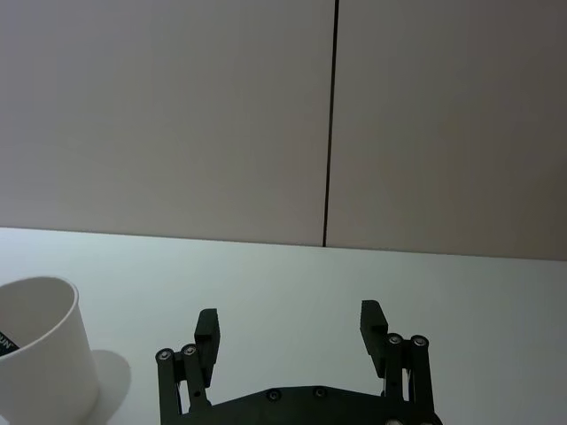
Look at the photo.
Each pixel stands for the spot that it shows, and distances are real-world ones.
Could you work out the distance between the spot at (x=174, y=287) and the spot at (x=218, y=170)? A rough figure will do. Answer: About 18 cm, straight-line.
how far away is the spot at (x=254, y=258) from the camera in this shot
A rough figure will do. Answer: The depth is 54 cm.
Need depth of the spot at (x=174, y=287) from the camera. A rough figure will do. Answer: Close to 50 cm.
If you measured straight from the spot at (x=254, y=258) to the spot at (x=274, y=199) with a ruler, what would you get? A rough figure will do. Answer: I'd say 10 cm.
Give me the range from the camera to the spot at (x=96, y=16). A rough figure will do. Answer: Depth: 44 cm.
